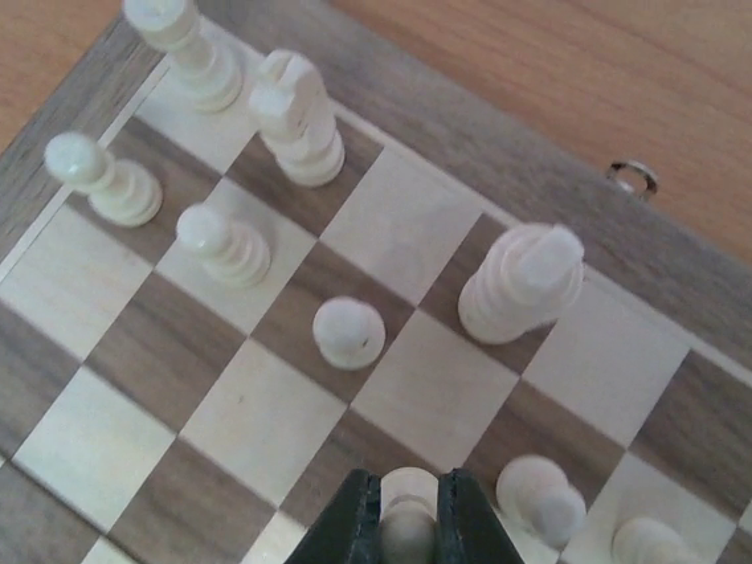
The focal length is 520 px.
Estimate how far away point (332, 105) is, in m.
0.14
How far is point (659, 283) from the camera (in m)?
0.13
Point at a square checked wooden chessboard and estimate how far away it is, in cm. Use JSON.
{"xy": [171, 429], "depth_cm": 12.7}
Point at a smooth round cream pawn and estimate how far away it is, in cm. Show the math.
Pixel: (123, 192)
Edge pixels: (45, 151), (156, 210)
Size in the image = √((156 - 45)² + (210 - 151)²) = 126 px
True size ≈ 2.8 cm
Depth = focal length · true size / size in the image = 520 · 2.8 / 126 = 11.6 cm
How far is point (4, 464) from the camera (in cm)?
12.6
